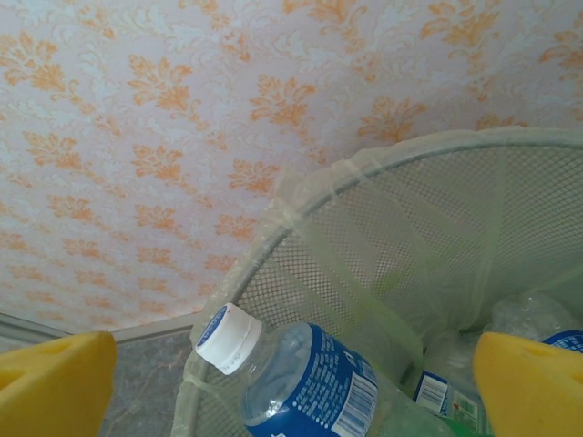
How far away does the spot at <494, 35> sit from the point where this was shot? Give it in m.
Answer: 0.243 m
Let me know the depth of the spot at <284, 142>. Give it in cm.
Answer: 32.5 cm
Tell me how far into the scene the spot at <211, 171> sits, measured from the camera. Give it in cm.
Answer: 35.6 cm
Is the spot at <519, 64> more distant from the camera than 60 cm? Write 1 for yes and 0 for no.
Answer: 0
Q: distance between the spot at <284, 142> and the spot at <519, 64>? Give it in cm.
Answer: 19.2 cm
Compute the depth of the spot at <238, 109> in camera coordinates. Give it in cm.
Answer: 29.6 cm
